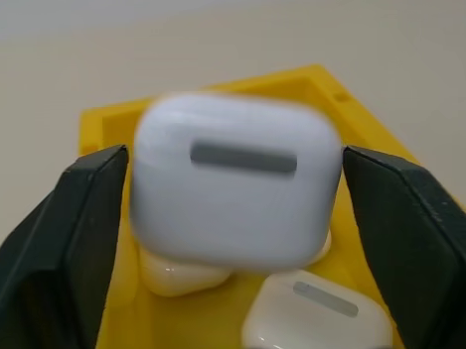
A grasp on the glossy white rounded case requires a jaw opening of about 0.047 meters.
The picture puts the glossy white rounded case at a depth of 0.089 meters.
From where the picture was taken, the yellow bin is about 0.175 meters away.
